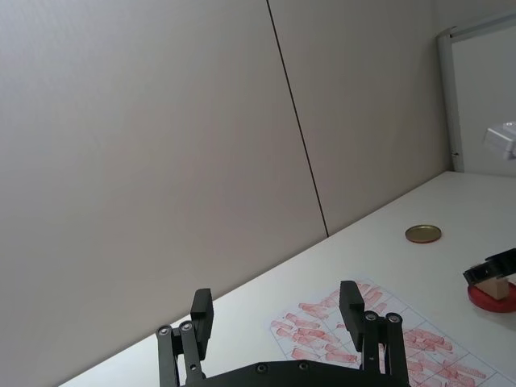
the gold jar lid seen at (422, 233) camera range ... 62.2 cm.
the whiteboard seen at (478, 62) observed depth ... 69.4 cm.
